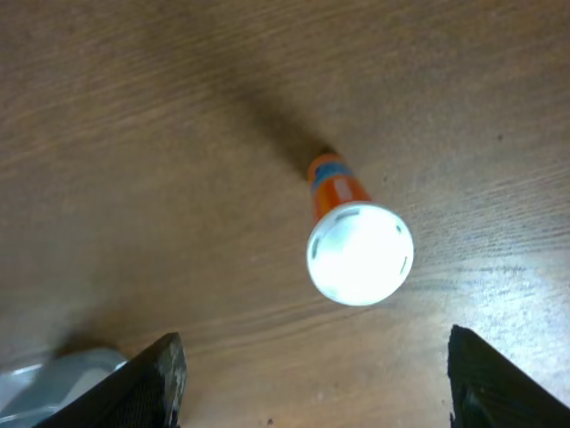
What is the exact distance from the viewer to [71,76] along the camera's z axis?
0.24 metres

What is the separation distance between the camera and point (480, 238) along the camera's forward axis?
10.37 inches

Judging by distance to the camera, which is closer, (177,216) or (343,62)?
(343,62)

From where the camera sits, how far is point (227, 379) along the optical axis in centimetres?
30.5

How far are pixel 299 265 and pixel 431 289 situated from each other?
0.322 feet

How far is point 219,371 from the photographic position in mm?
302

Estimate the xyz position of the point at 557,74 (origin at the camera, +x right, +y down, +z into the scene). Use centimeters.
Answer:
(17.0, -8.7, 23.0)

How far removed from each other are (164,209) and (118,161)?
0.04m

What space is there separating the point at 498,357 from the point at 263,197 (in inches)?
7.74

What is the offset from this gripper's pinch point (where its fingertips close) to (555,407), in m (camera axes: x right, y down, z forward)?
(0.039, -0.004, -0.036)

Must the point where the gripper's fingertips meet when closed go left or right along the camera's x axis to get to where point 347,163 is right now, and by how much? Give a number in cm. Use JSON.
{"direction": "right", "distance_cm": 3.7}

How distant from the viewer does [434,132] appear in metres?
0.24

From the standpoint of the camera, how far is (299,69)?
23.5 cm

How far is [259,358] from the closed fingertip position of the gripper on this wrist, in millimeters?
218

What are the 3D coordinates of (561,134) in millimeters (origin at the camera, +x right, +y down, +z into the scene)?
(180, -51, 241)

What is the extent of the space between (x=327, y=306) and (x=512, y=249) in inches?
5.44

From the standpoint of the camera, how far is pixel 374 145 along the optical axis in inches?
9.71

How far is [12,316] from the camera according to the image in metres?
0.29

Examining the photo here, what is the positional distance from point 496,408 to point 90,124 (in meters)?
0.26

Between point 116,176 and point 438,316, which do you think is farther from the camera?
point 438,316

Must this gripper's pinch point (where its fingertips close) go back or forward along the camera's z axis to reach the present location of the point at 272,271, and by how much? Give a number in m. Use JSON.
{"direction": "forward", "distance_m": 0.180}

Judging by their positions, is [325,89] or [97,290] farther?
[97,290]

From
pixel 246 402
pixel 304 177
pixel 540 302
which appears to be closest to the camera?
pixel 304 177

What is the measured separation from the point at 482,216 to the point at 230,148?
0.18 metres

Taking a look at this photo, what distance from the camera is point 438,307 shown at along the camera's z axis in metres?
0.28

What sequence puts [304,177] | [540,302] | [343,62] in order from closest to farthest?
1. [343,62]
2. [304,177]
3. [540,302]

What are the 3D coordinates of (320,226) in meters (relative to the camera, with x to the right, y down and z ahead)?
(0.011, 0.004, 0.123)
